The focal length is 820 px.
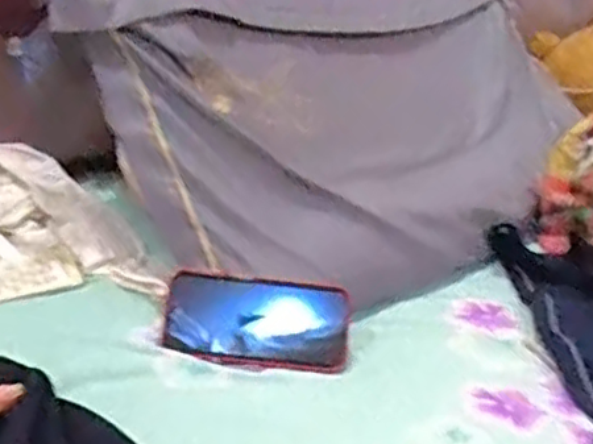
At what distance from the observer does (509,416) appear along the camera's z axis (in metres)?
0.661

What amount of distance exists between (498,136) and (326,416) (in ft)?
1.740

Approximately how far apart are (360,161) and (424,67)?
0.207 m

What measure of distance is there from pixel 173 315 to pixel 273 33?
1.240ft

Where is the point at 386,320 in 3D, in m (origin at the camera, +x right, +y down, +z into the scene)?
(0.087, 0.096, 0.788)

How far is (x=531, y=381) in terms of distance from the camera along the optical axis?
703 millimetres

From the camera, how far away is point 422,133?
994mm

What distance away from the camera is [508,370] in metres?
0.717

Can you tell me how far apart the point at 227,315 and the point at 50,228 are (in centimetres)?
21.8

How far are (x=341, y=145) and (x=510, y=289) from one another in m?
0.242

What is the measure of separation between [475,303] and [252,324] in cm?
23.9

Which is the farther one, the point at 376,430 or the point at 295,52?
the point at 295,52

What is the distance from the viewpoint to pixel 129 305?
29.81 inches

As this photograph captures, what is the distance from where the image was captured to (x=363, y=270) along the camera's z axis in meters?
0.842

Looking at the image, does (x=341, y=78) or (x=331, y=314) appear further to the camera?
(x=341, y=78)

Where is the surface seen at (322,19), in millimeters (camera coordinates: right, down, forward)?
(31, -246, 991)

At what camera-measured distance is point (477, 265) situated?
874mm

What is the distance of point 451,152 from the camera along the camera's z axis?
1001 millimetres

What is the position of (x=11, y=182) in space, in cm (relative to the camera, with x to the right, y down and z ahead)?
(-29.0, -4.0, 84.3)

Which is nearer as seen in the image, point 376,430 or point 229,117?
point 376,430

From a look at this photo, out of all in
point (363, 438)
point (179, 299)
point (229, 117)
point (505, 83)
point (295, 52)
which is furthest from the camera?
point (505, 83)

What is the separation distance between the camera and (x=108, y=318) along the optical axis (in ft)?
2.401

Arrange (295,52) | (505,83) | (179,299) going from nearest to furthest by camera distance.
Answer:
(179,299) → (295,52) → (505,83)
